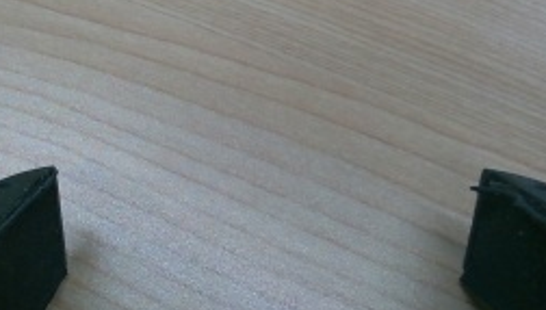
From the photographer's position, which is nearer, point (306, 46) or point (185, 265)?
point (185, 265)

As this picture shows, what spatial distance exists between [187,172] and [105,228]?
2.3 cm

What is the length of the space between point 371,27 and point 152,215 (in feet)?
0.264

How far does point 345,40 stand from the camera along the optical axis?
13.3 cm

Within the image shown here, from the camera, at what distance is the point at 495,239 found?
0.278 feet

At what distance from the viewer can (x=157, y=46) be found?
0.414ft

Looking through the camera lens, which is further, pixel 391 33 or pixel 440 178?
pixel 391 33

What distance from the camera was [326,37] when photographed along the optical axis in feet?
0.436

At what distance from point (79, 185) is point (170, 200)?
22mm

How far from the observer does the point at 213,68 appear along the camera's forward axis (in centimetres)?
12.5

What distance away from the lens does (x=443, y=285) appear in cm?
10.3

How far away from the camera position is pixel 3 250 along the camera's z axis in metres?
0.061

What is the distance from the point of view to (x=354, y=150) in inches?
4.59

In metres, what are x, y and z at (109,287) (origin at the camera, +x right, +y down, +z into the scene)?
(-0.034, 0.028, 0.095)

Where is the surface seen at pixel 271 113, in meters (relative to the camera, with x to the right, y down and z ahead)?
(-0.001, -0.010, 0.120)

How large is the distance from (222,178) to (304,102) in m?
0.030

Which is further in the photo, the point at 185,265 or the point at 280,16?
the point at 280,16

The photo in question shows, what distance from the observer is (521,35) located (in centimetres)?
13.9

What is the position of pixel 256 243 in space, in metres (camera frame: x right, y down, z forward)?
(-0.004, 0.020, 0.103)

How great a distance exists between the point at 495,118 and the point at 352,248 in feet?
0.172

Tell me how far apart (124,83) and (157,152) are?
0.074ft
